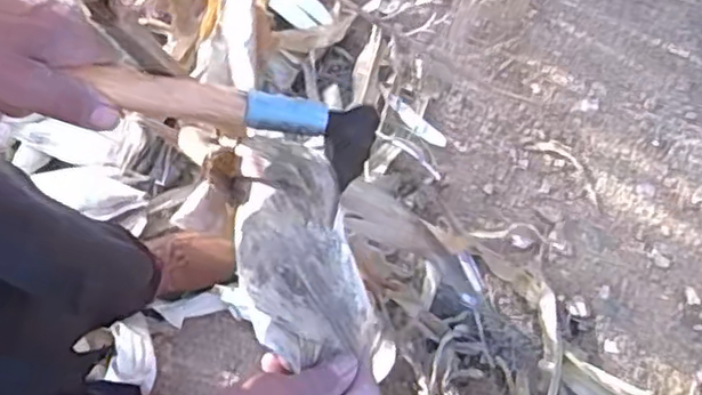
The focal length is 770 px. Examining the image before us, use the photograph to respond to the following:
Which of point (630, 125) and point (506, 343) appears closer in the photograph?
point (506, 343)

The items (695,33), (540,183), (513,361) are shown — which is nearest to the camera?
(513,361)

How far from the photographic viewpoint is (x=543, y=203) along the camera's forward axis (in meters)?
1.577

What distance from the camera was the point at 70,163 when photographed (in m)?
1.438

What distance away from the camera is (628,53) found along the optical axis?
172.0 centimetres

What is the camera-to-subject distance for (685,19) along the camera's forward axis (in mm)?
1863

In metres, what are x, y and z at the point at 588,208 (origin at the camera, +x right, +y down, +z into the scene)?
(0.481, 0.022, 1.574)

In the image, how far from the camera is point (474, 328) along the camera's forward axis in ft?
4.681

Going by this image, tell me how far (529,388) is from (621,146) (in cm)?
53.6

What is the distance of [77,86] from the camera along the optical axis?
16.78 inches

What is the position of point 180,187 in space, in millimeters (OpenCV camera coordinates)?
(-312, -18, 1413)

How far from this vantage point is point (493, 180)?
156.7cm

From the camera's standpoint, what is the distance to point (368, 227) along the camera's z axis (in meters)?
0.632

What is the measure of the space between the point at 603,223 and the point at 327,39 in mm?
665

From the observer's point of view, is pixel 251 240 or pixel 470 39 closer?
pixel 251 240

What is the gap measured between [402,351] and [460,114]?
0.511m

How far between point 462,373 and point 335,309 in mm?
989

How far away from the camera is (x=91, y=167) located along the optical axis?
141.4 cm

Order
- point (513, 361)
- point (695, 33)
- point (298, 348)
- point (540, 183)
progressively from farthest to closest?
point (695, 33)
point (540, 183)
point (513, 361)
point (298, 348)

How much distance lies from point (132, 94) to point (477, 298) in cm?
110.9

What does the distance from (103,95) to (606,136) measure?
1.341 meters

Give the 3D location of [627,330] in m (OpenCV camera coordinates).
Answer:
(0.533, 0.257, 1.502)

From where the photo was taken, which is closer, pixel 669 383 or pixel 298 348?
pixel 298 348
